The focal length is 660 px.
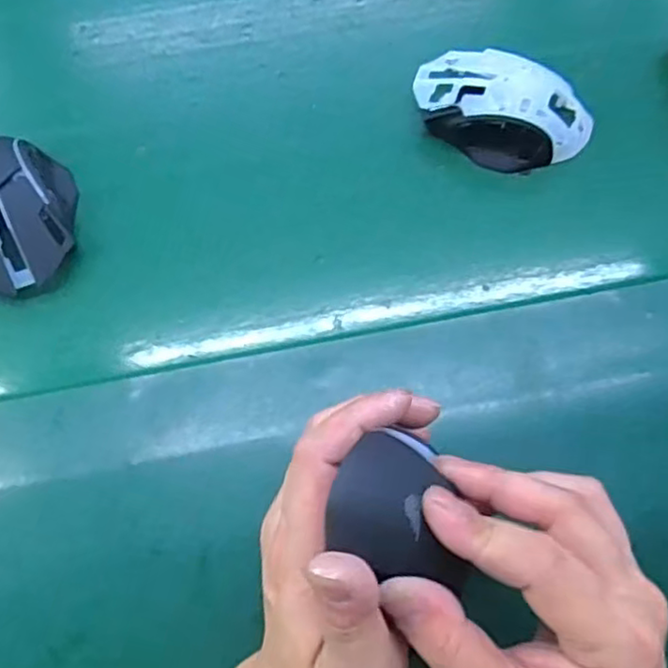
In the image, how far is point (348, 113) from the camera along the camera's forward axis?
449mm

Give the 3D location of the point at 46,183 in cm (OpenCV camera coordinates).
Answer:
(-17.7, -9.3, 40.4)

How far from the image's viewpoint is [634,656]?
0.218 m

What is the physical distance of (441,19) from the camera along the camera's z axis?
47.0 centimetres

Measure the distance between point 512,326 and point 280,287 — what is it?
0.143m

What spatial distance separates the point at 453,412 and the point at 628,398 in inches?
4.08

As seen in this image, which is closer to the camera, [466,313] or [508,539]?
[508,539]

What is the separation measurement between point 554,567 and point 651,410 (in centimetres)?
19.5

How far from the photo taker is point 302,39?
469 millimetres

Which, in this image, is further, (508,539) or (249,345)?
(249,345)

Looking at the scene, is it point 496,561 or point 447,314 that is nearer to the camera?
point 496,561

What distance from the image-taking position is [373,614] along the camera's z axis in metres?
0.218

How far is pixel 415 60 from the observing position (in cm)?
46.1

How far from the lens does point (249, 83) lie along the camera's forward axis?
1.491 feet

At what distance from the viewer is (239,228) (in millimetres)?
420

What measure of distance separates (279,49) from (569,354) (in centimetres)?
28.9

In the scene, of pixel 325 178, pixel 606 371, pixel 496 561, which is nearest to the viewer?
pixel 496 561

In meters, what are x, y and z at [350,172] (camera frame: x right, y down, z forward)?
(0.011, -0.107, 0.434)

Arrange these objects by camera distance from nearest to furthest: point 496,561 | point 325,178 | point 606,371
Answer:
point 496,561
point 606,371
point 325,178

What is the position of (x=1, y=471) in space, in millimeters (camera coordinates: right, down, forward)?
(-183, 75, 361)

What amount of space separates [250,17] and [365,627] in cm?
42.2

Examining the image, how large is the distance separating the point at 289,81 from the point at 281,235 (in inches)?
4.69

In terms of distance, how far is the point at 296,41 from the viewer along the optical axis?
0.469 metres
